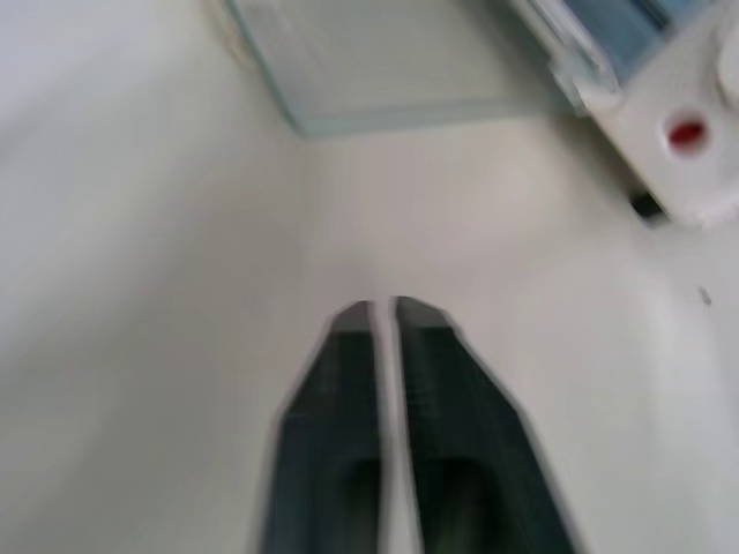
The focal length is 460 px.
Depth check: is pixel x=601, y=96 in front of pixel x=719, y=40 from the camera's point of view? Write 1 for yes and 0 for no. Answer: 0
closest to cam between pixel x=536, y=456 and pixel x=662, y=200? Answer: pixel x=536, y=456
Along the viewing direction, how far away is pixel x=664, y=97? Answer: 18.5 centimeters
